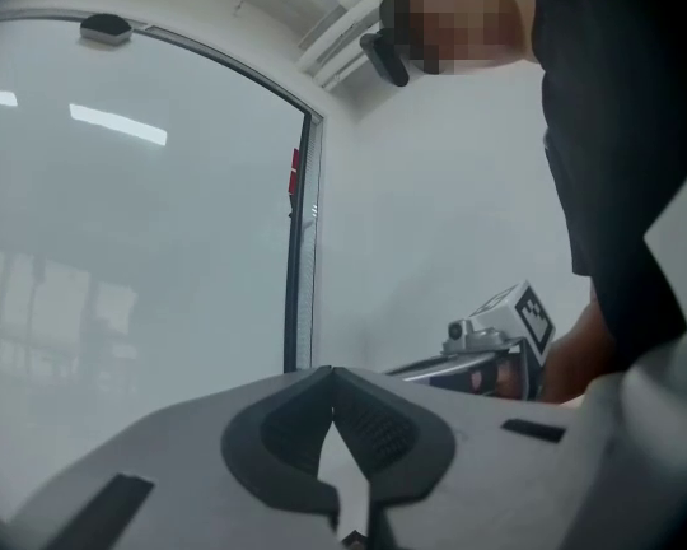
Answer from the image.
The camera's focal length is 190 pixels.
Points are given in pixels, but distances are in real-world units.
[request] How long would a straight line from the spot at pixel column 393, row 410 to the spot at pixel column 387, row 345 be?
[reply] 68.1 centimetres
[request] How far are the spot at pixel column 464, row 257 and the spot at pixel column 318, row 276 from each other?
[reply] 49.7 centimetres
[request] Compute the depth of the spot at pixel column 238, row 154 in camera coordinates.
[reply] 24.3 centimetres
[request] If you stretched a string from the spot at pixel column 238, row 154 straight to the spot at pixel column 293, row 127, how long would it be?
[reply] 16.9 centimetres
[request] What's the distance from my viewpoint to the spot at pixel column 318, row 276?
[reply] 66.7 centimetres
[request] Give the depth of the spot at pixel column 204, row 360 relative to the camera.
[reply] 17.2 centimetres
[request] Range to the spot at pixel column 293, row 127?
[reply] 33.9 centimetres
